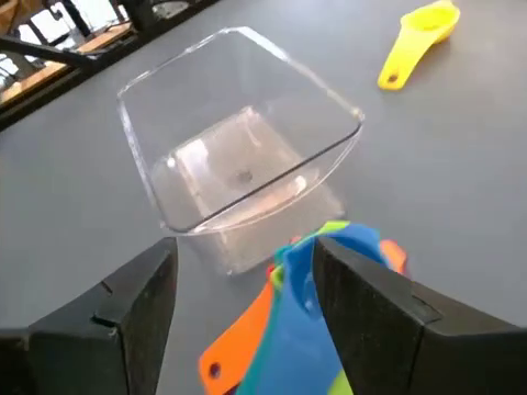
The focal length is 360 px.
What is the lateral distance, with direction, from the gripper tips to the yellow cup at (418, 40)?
0.204 m right
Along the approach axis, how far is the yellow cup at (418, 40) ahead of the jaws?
0.327 m
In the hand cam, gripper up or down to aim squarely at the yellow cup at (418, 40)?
up
